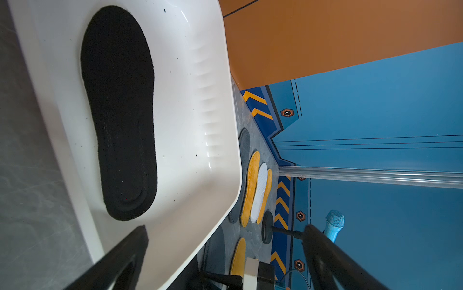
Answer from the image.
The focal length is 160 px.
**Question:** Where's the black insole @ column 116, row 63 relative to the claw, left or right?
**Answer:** Looks like left.

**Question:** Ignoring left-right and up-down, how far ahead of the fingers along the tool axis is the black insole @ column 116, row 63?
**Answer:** 14.5 cm.

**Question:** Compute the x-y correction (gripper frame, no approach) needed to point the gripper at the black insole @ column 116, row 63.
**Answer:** Go 12.8 cm to the left and 7.9 cm up.

